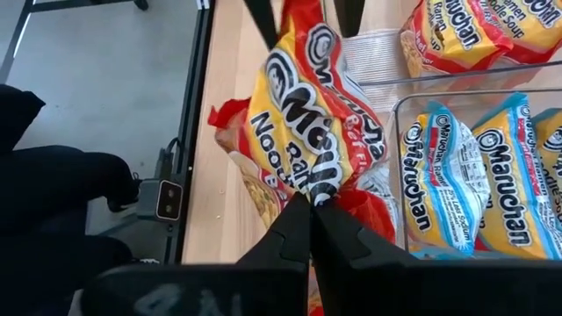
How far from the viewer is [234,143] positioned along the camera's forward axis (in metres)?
0.137

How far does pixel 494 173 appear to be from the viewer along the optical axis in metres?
0.237

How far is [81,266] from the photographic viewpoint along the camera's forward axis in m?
0.687

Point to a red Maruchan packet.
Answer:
(307, 114)

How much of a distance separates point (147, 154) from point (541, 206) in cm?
136.6

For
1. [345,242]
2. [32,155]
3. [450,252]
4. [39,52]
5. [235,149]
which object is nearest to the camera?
[345,242]

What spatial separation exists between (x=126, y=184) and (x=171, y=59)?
830 mm

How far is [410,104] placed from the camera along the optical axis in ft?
0.832

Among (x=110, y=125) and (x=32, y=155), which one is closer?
(x=32, y=155)

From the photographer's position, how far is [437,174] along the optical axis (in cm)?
24.2

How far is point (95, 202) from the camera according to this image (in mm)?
1196

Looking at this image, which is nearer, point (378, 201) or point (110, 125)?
point (378, 201)

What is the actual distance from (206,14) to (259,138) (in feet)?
1.375

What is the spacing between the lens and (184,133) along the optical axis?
1.295ft

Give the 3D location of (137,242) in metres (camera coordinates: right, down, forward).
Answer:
(-0.602, 0.356, 1.192)

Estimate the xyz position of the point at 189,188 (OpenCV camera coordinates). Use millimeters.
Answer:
(-120, 39, 374)

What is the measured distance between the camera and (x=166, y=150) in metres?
0.356

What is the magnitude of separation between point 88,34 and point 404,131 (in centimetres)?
196.7
